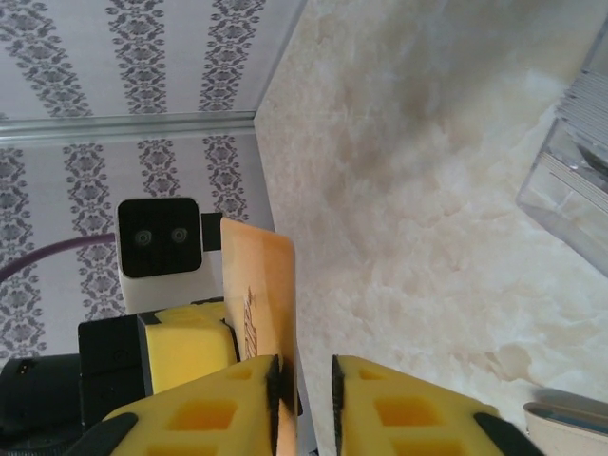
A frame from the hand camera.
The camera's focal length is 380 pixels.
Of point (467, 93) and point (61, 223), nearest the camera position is point (467, 93).
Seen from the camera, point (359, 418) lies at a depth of 6.3 cm.
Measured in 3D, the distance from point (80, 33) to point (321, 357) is 59.8 cm.
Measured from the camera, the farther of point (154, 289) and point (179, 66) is point (179, 66).
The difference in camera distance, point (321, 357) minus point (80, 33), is 12.3 cm.
